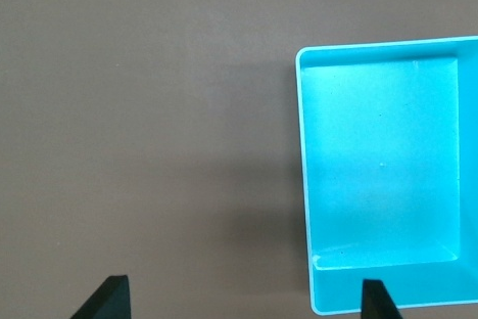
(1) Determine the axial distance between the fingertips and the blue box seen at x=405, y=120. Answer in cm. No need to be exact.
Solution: Approx. 39 cm.
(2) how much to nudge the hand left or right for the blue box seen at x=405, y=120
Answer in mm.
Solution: Right by 196 mm.
